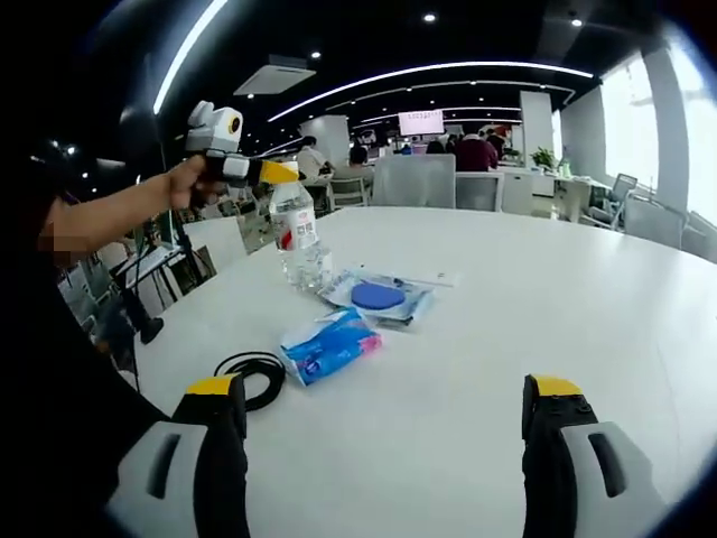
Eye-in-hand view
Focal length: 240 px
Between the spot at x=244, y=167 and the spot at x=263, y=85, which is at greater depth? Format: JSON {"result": "spot at x=263, y=85"}
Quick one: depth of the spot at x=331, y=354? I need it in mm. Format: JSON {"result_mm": 321}
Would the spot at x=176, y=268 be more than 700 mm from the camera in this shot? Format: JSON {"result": true}
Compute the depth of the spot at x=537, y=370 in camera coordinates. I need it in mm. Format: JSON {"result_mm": 263}
